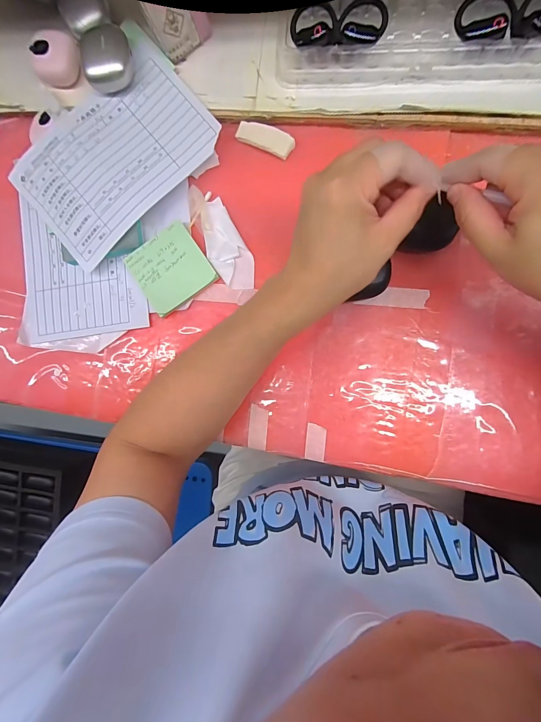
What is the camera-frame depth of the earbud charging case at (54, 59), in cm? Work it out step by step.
Edge pixels: (53, 29), (54, 88)
Real size parallel to the image plane: about 6.3 cm
Apparent size = sqrt((54 - 53)^2 + (88 - 29)^2) = 59 px
Focal length: about 320 px
Depth = focal length * real size / apparent size = 320 * 6.3 / 59 = 34.2 cm
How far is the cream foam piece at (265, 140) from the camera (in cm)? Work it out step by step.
Edge pixels: (238, 126), (293, 149)
Real size parallel to the image plane: about 6.3 cm
Apparent size = sqrt((293 - 238)^2 + (149 - 126)^2) = 60 px
Depth = focal length * real size / apparent size = 320 * 6.3 / 60 = 33.6 cm
